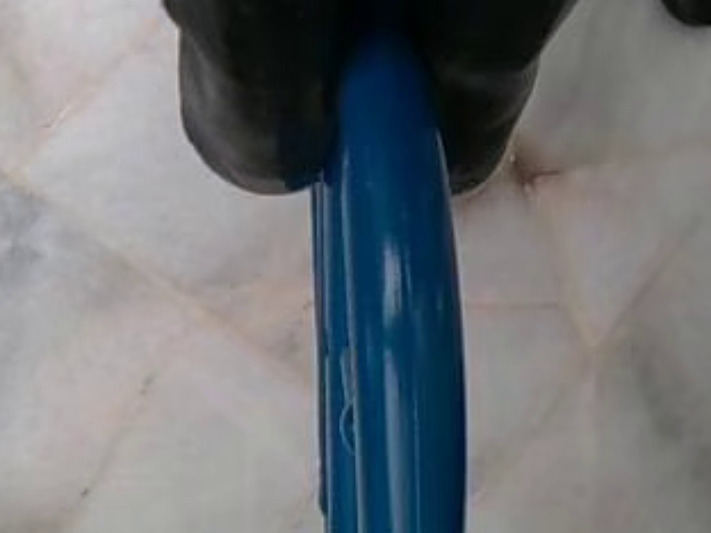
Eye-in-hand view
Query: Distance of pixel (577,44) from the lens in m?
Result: about 0.631 m
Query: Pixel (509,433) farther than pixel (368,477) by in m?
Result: about 0.601 m
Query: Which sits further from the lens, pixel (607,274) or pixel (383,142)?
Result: pixel (607,274)
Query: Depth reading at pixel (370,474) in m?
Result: about 0.071 m
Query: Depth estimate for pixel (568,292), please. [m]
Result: about 0.657 m
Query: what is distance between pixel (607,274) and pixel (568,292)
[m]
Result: about 0.031 m
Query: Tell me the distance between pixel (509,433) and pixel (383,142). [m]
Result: about 0.624 m
